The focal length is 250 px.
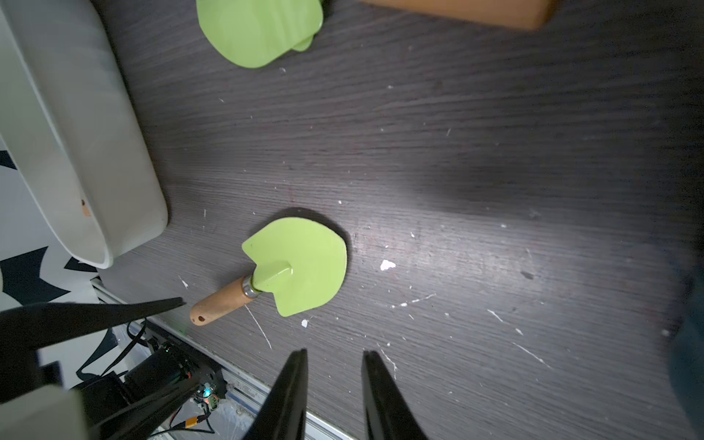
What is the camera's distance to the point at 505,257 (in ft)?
0.412

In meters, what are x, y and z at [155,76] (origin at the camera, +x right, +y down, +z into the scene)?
(-0.157, -0.116, 0.210)

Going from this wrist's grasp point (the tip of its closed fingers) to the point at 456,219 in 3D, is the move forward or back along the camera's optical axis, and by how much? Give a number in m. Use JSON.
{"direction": "forward", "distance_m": 0.036}

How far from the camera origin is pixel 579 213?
0.106 m

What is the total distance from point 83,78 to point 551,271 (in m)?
0.348

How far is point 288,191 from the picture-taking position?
0.181 m

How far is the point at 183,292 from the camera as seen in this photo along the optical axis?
33.0 centimetres

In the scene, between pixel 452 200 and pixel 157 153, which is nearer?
pixel 452 200

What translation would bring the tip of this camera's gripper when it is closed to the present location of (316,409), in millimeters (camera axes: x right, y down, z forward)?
(-25, 136, 169)

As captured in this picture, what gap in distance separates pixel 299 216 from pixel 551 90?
0.150 metres

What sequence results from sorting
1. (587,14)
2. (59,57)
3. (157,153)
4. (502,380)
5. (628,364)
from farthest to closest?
(157,153) → (59,57) → (502,380) → (628,364) → (587,14)

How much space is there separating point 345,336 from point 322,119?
0.157 meters

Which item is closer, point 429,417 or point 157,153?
point 429,417

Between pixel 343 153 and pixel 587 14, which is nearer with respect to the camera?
pixel 587 14

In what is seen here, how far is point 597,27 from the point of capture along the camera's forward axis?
87mm

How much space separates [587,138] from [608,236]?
0.133ft

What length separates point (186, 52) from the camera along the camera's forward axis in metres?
0.184

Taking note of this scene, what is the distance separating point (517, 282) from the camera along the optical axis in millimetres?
127

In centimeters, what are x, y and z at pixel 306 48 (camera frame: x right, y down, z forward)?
(-1.9, -9.1, 13.9)

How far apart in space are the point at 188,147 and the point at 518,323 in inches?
10.73

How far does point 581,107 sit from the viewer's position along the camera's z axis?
9.5cm

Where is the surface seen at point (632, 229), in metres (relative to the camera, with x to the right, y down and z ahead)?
(0.118, 0.003, 0.100)

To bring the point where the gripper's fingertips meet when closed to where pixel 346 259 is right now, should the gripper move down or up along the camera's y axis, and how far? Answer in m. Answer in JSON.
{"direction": "up", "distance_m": 0.026}

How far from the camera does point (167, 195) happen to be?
0.877 ft

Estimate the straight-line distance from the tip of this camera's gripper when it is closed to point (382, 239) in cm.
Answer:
7.8

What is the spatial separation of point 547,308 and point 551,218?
45mm

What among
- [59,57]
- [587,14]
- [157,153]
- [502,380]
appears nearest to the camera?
[587,14]
